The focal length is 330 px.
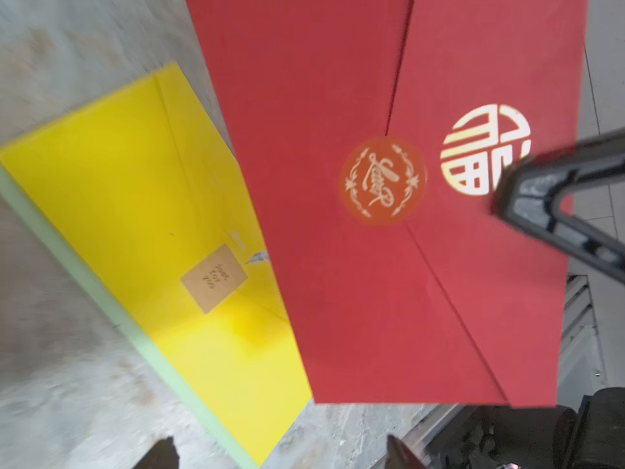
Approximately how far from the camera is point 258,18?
0.360 ft

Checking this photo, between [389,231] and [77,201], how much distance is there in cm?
15.3

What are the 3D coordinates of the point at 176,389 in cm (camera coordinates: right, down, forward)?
(-7.9, 8.4, 17.5)

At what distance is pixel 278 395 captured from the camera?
21.2 cm

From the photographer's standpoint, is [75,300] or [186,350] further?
[186,350]

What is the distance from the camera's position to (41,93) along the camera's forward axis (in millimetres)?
154

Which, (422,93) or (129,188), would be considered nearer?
(422,93)

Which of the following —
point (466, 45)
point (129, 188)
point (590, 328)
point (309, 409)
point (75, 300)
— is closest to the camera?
point (466, 45)

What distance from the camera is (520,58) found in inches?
4.01

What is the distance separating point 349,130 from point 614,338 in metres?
0.610

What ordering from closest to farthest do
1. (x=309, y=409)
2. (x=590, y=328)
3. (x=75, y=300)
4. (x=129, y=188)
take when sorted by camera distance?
(x=75, y=300) < (x=129, y=188) < (x=309, y=409) < (x=590, y=328)

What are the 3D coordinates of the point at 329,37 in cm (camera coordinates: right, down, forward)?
(0.5, -5.7, 10.8)

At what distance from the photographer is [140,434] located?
6.35 inches

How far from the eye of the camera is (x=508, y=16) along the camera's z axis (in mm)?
99

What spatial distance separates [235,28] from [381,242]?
0.280 ft

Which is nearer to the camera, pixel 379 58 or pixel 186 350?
pixel 379 58

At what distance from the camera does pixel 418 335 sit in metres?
0.135

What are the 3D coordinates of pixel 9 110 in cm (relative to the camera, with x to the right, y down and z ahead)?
(-14.4, -5.5, 14.6)

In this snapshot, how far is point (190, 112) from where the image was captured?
0.198 m

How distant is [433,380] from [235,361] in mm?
117

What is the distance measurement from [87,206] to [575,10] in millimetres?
199

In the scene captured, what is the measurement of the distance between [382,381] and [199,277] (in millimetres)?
115

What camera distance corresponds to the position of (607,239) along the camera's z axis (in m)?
0.109
